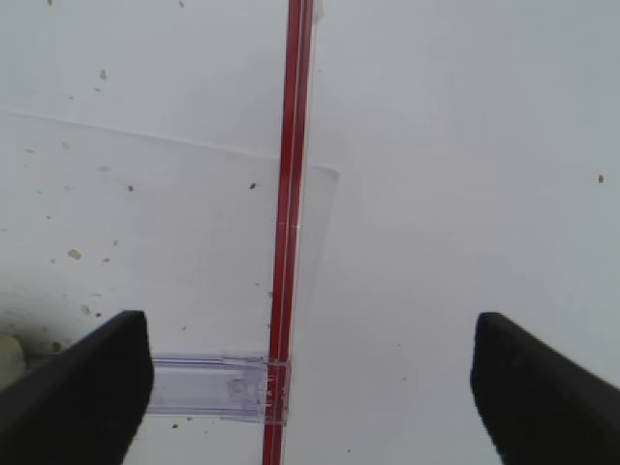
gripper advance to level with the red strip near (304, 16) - 12 cm
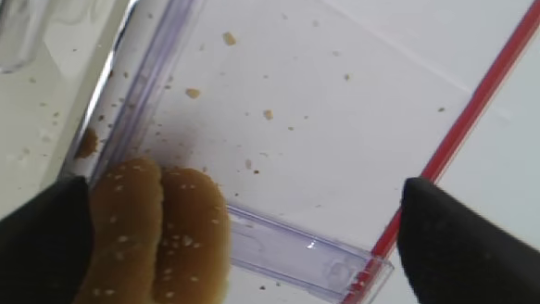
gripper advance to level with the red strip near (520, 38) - 13 cm
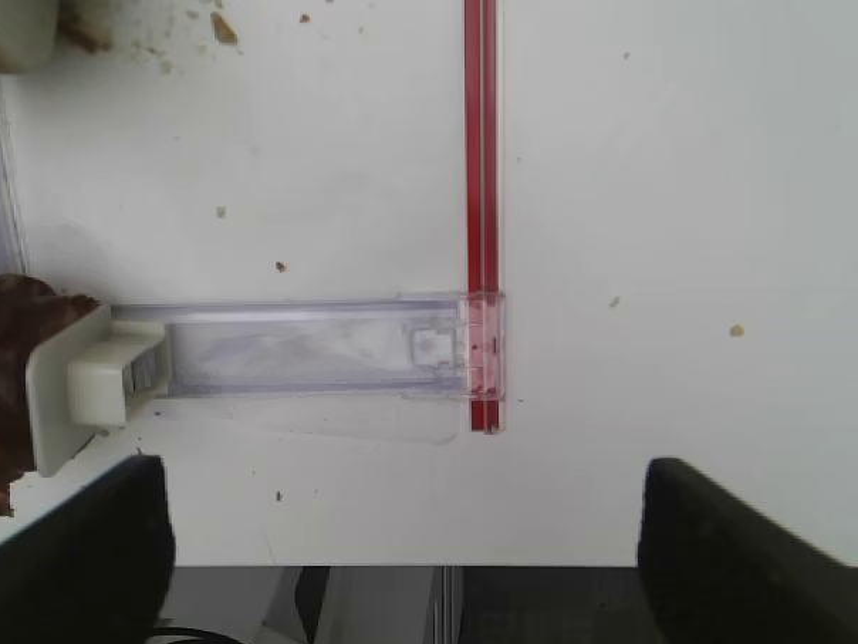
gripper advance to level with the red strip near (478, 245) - 13 cm
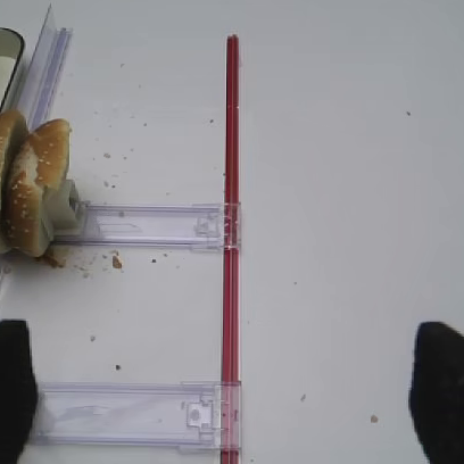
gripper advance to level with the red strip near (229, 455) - 14 cm
